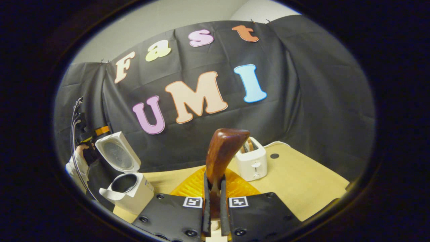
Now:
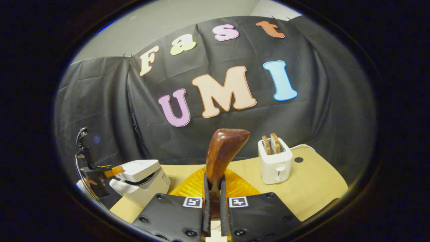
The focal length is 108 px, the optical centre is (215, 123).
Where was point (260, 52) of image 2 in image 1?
[232, 56]
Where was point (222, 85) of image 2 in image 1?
[194, 91]
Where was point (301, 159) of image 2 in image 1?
[277, 155]
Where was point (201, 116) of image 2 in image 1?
[175, 122]
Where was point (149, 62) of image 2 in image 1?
[125, 69]
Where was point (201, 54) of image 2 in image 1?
[174, 61]
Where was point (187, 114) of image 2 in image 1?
[162, 121]
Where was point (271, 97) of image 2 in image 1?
[241, 100]
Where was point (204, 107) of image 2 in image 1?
[177, 113]
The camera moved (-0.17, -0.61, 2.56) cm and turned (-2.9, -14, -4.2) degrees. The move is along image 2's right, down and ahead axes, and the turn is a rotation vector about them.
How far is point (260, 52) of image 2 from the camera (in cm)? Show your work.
Same point in image 1: (232, 56)
Lens distortion: too large to triangulate
Depth ≈ 56.4 cm
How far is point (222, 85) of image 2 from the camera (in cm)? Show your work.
Same point in image 1: (194, 91)
Lens distortion: too large to triangulate
Depth ≈ 66.8 cm
